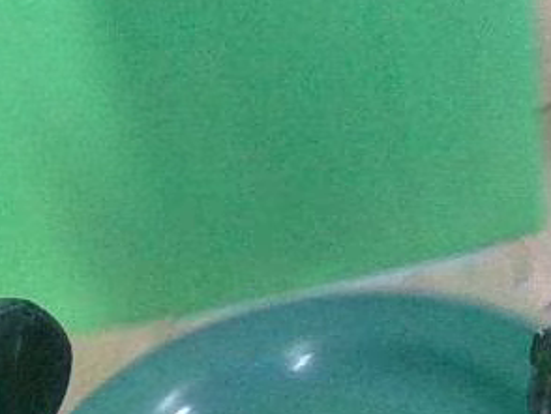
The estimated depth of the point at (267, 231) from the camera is 436 mm.
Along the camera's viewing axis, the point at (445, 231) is 447 mm out.
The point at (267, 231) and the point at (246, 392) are 117 mm apart.
